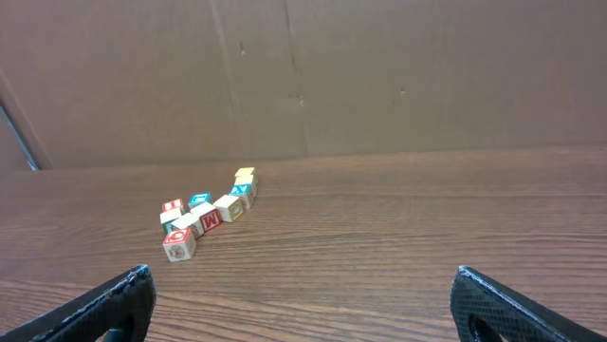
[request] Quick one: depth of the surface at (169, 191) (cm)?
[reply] 60.8
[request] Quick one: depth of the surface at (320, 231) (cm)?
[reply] 41.8
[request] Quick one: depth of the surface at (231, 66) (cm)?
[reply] 61.2
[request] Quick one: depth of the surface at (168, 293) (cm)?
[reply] 35.6
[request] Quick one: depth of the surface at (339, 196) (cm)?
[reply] 49.4
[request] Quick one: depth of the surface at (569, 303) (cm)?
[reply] 26.8
